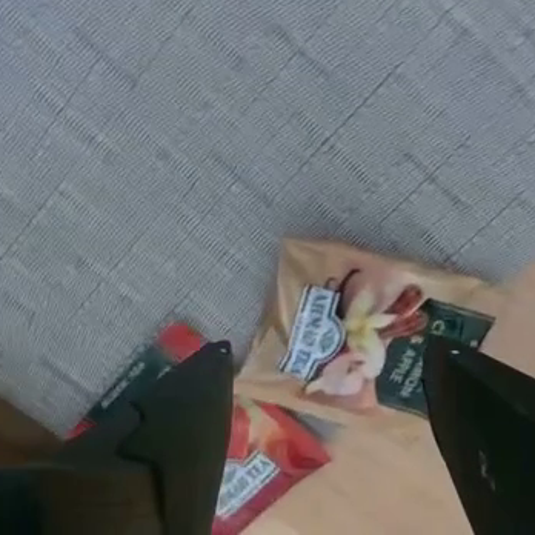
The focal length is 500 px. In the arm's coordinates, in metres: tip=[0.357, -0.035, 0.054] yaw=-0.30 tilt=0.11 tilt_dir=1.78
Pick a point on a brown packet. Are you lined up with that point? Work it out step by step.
Brown packet: pixel (385, 302)
Where the gripper would land: (318, 281)
Gap right in the image ≈ 0.022 m
Gap up in the image ≈ -0.007 m
Image right, in the arm's axes = (cos(yaw), sin(yaw)) = (cos(-0.30), sin(-0.30)) = (0.955, -0.296)
Image up, in the arm's axes = (-sin(yaw), cos(yaw)) = (0.296, 0.955)
Move = gap right × image right + gap up × image up = 0.022 × (0.955, -0.296) + (-0.007) × (0.296, 0.955) = (0.019, -0.013) m
Goal = tip + move = (0.357, -0.035) + (0.019, -0.013) = (0.376, -0.048) m
Distance to move = √(0.019² + (-0.013)²) = 0.023 m
Lined up (within 0.02 m)? 0.023 ≥ 0.02, so no
